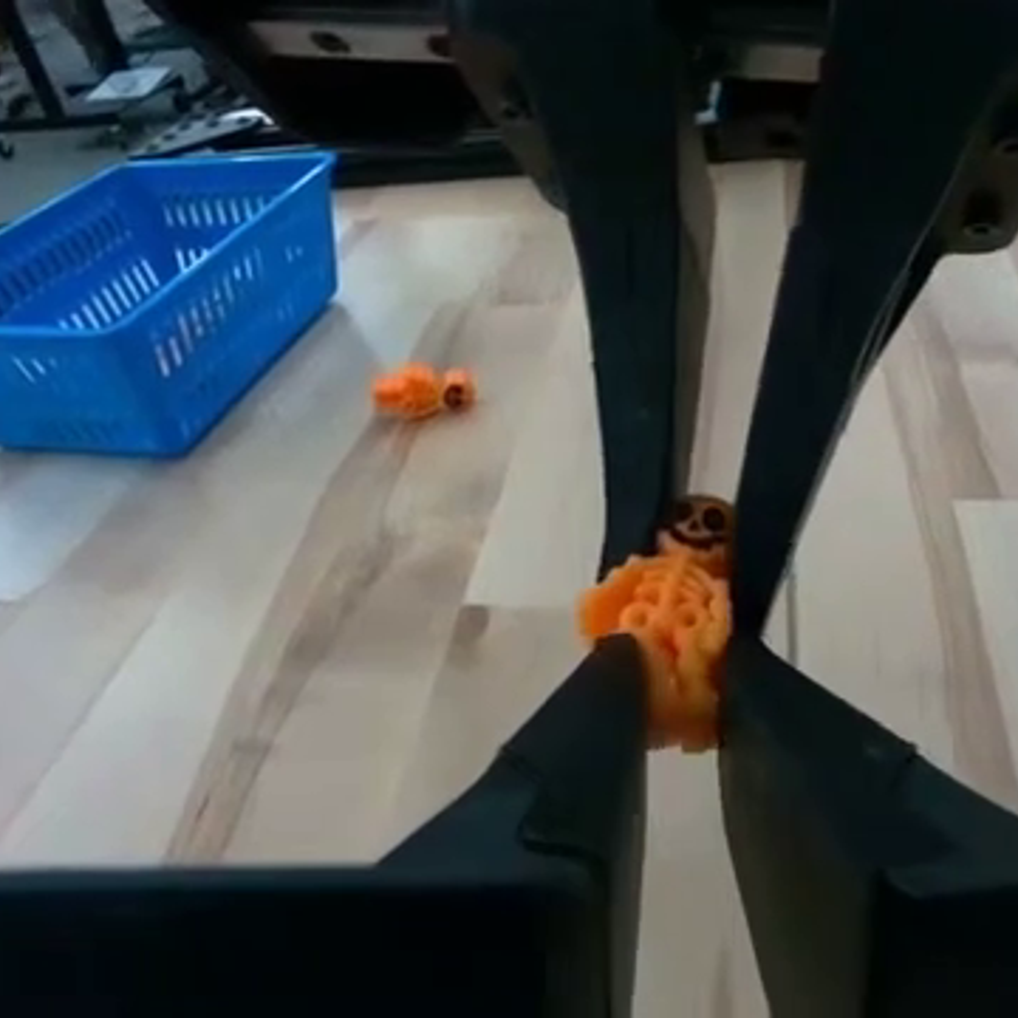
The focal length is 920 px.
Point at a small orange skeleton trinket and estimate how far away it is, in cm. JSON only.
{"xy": [411, 391], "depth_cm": 31.2}
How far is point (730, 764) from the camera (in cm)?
9.7
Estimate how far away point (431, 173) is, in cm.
50.0
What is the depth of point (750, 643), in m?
0.104
